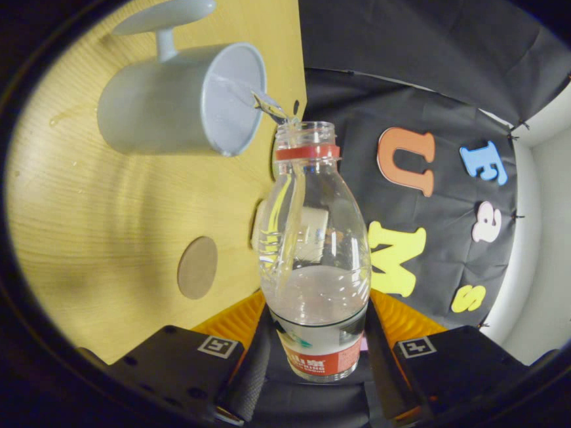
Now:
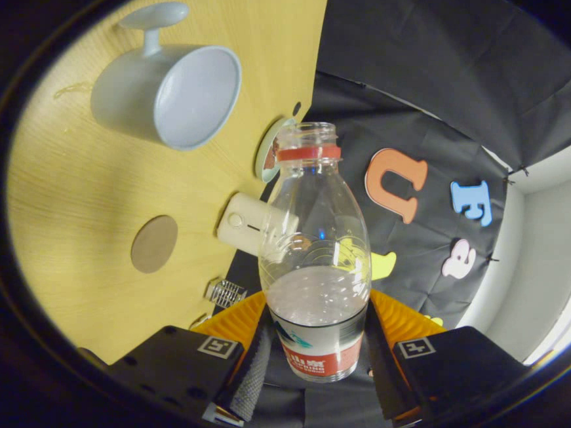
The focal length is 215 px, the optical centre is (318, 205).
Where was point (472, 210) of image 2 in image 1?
[487, 171]
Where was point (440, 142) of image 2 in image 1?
[438, 112]
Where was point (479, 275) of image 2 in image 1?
[509, 235]
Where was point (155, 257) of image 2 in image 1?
[201, 281]
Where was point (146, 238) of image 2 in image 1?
[189, 263]
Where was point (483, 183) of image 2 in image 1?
[489, 143]
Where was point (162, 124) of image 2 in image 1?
[208, 130]
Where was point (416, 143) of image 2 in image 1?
[417, 117]
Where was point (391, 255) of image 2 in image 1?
[420, 230]
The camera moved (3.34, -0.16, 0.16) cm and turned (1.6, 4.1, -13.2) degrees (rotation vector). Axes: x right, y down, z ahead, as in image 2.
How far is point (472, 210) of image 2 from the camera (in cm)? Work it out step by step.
Match in image 1: (487, 171)
Lens distortion: too large to triangulate
Estimated depth ≈ 102.3 cm
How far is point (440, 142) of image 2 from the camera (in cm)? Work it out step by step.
Match in image 1: (438, 112)
Lens distortion: too large to triangulate
Estimated depth ≈ 96.0 cm
